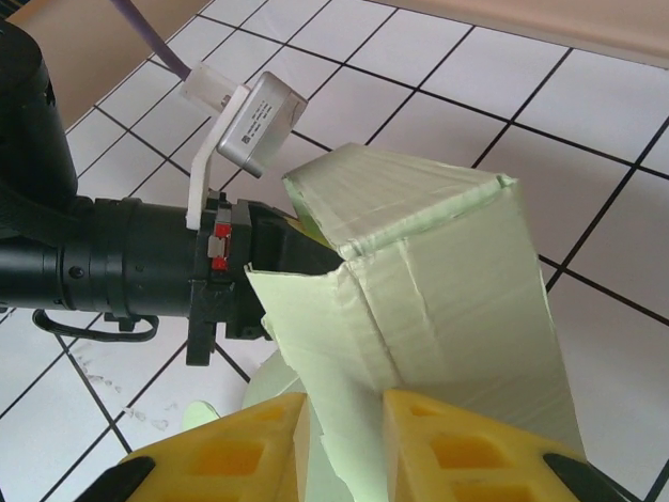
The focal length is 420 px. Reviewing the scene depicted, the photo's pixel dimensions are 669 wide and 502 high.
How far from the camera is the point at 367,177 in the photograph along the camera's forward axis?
0.134 m

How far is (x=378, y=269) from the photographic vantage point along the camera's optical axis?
0.283 feet

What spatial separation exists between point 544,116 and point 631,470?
26.4 centimetres

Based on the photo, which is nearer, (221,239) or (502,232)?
(502,232)

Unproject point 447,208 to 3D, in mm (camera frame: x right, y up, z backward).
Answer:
(23, 9, -87)

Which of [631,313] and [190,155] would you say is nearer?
[631,313]

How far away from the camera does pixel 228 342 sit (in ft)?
1.113

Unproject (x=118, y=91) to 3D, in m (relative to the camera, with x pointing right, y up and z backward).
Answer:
(-0.302, 0.223, -0.588)

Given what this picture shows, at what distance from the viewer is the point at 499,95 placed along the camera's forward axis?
14.86 inches

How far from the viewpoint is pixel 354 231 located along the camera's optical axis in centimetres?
9.2

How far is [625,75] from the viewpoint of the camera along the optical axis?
0.347 m

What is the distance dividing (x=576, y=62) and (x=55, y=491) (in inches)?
21.91

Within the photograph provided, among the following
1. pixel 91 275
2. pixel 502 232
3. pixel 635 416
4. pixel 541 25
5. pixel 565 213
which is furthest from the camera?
pixel 541 25

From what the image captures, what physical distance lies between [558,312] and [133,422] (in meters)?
0.326

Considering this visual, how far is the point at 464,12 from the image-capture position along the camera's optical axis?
17.63 inches

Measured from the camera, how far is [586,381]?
251 mm

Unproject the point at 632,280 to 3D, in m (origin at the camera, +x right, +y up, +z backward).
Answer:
(0.193, -0.019, -0.271)

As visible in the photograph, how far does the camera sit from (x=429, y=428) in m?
0.071

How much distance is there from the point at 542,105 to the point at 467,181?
323 millimetres

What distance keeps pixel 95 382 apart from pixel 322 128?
0.313 meters

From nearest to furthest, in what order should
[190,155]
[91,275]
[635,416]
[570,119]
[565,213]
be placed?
[91,275] → [635,416] → [565,213] → [570,119] → [190,155]

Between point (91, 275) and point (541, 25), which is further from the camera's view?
point (541, 25)

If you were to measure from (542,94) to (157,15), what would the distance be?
0.578 m
